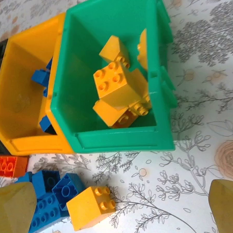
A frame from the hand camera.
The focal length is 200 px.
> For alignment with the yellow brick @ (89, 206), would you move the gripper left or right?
left
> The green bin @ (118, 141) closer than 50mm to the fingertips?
no
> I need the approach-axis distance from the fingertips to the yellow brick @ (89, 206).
83mm
